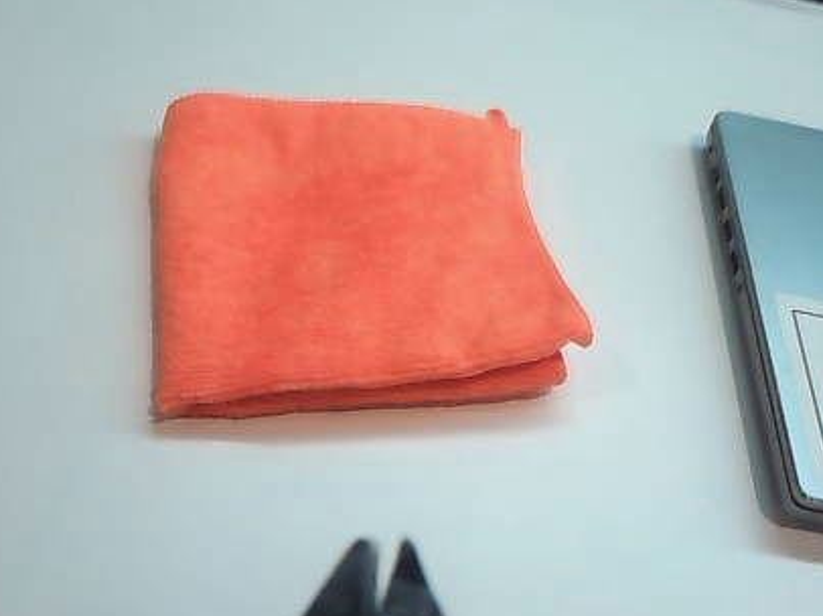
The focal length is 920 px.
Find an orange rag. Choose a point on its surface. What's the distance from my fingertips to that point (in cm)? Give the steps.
Where the fingertips would meet: pixel (383, 577), depth ≈ 9.5 cm
Orange rag: pixel (349, 252), depth ≈ 34.8 cm
Forward = object depth - fingertip depth = 34.8 - 9.5 = 25.3 cm
Right of the fingertips ≈ -3.8 cm
Down from the fingertips ≈ -2.2 cm
Straight-line distance = √(forward² + right² + down²) = √(25.3² + (-3.8)² + (-2.2)²) = 25.7 cm
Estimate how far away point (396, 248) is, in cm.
35.3
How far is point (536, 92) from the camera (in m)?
0.495
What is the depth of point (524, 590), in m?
0.287
